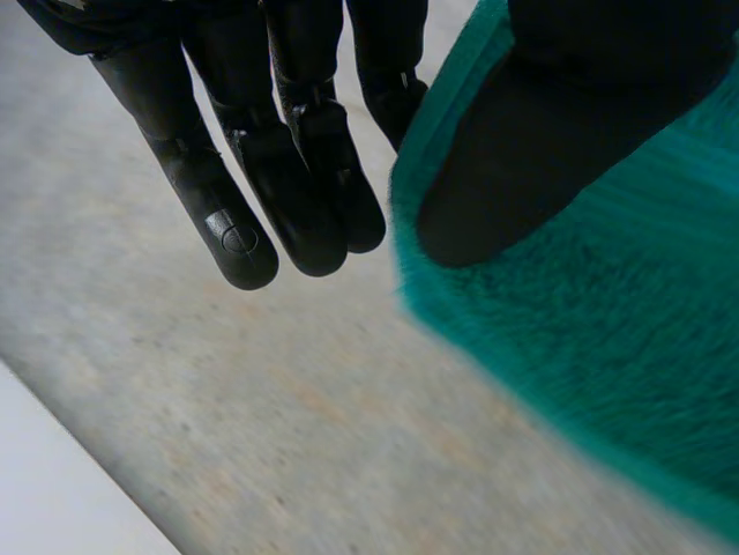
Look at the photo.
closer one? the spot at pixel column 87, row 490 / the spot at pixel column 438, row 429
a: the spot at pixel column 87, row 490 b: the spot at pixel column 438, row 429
b
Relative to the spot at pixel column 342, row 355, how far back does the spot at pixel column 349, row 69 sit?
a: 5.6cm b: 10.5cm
b
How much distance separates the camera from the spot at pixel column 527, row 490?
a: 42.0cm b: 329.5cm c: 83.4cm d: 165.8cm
a
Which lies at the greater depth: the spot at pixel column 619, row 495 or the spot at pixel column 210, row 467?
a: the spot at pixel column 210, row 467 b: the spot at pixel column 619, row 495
a
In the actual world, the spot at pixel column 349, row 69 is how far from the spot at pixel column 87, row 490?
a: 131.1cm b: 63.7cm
b
